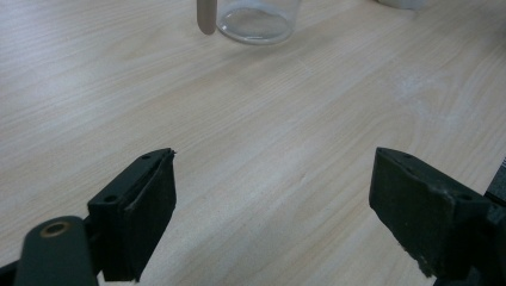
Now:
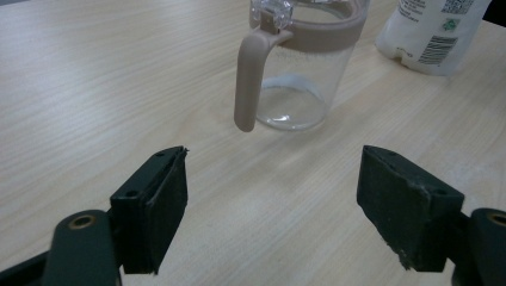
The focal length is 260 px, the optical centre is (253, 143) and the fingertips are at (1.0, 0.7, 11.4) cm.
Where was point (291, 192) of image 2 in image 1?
[250, 90]
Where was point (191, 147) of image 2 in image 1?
[157, 54]
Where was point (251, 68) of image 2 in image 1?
out of view
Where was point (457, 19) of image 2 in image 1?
out of view
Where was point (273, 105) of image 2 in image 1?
[241, 23]
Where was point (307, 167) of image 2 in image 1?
[268, 72]
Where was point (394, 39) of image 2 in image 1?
out of view
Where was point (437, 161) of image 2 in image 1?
[392, 74]
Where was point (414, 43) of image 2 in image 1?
out of view
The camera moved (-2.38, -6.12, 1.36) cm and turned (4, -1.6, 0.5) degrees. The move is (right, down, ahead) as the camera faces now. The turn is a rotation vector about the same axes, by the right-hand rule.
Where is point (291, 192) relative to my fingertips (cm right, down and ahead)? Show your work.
Same point in image 1: (250, 90)
Lens distortion: small
Corrected for the turn = (250, 90) rotated by (-4, 1.6, -0.5) degrees = (257, 109)
Disparity in y = 109 - 192 = -83 px
Pixels from centre = 109 - 143 = -34 px
Depth = (focal length * move down - pixels from centre * move ahead) / disparity = (260 * (-6.12) - (-34) * 1.36) / (-83) = (-1591.2 - (-46.24)) / (-83) = -1544.96 / (-83) = 18.6 cm
Right of the camera = (x - centre x) * depth / focal length = (291 - 253) * 18.6 / 260 = 2.7 cm
Down from the camera = (y - centre y) * depth / focal length = (192 - 143) * 18.6 / 260 = 3.5 cm
Offset = (right, down, depth) - fingertips = (2.7, 3.5, 18.6) - (1.0, 0.7, 11.4) = (1.7, 2.8, 7.2) cm
Between the fingers? no
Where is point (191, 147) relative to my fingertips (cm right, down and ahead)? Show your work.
Same point in image 1: (157, 54)
Lens distortion: small
Corrected for the turn = (157, 54) rotated by (-4, 1.6, -0.5) degrees = (166, 75)
Disparity in y = 75 - 147 = -72 px
Pixels from centre = 75 - 143 = -68 px
Depth = (focal length * move down - pixels from centre * move ahead) / disparity = (260 * (-6.12) - (-68) * 1.36) / (-72) = (-1591.2 - (-92.48)) / (-72) = -1498.72 / (-72) = 20.8 cm
Right of the camera = (x - centre x) * depth / focal length = (191 - 253) * 20.8 / 260 = -5.0 cm
Down from the camera = (y - centre y) * depth / focal length = (147 - 143) * 20.8 / 260 = 0.3 cm
Offset = (right, down, depth) - fingertips = (-5.0, 0.3, 20.8) - (1.0, 0.7, 11.4) = (-6.0, -0.4, 9.4) cm
Between the fingers? no
